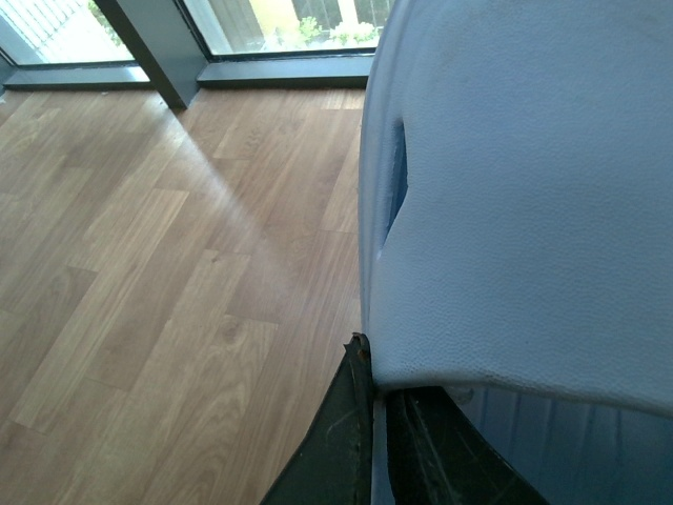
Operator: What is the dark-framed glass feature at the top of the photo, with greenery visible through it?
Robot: window
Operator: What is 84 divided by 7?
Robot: 84 divided by 7 is 12.
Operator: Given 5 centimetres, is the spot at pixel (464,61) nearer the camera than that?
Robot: no
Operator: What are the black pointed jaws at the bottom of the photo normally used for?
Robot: gripping objects
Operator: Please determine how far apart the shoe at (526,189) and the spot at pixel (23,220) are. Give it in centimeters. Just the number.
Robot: 128.9
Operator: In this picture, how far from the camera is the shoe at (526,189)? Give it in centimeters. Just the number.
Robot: 6.9
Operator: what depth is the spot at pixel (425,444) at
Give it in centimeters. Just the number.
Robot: 6.5
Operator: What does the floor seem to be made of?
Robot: wood or wood-look planks
